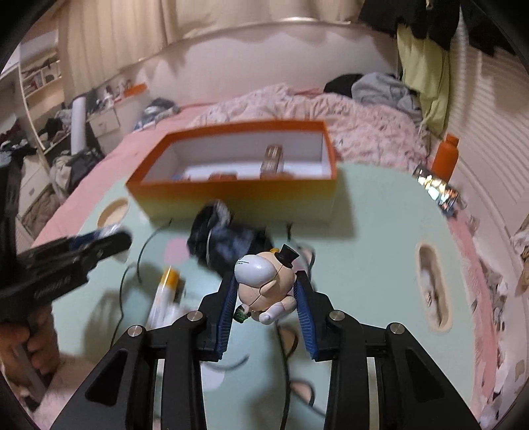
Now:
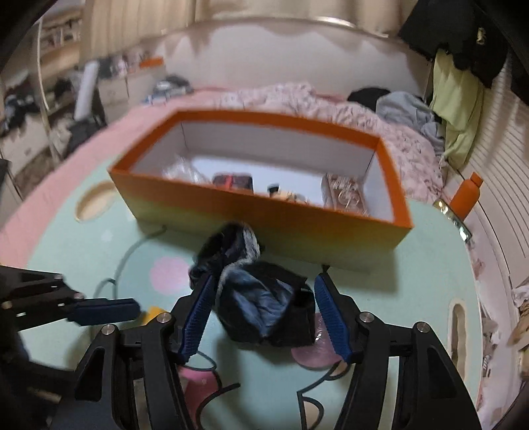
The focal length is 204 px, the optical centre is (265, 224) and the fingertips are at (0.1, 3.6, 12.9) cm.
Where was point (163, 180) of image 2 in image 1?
[166, 184]
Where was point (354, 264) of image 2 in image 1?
[312, 218]
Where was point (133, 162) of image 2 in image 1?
[141, 177]
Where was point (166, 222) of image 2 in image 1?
[173, 215]
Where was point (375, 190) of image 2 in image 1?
[324, 161]
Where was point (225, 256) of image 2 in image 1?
[207, 224]
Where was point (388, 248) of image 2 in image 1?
[329, 199]
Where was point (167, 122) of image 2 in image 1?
[160, 144]
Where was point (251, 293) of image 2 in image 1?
[227, 241]
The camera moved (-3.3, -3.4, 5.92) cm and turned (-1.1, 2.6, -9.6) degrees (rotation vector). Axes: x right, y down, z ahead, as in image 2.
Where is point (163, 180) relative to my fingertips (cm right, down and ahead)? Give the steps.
Match in image 1: (166, 184)
Lens distortion: too large to triangulate
Depth by eye ≈ 12.5 cm
Right of the camera ≈ -6.9 cm
Down from the camera ≈ -3.0 cm
From the fingertips = (right, down, depth) - fingertips = (-6.9, -3.0, 12.5) - (0.1, 3.6, 12.9) = (-7.0, -6.6, -0.4) cm
Between the fingers? no
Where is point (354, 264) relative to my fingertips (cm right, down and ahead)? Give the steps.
Match in image 1: (312, 218)
Lens distortion: too large to triangulate
Depth by eye ≈ 15.3 cm
Right of the camera ≈ 7.3 cm
Down from the camera ≈ 3.2 cm
From the fingertips = (right, down, depth) - fingertips = (7.3, 3.2, 15.3) - (0.1, 3.6, 12.9) = (7.2, -0.4, 2.4) cm
Between the fingers? no
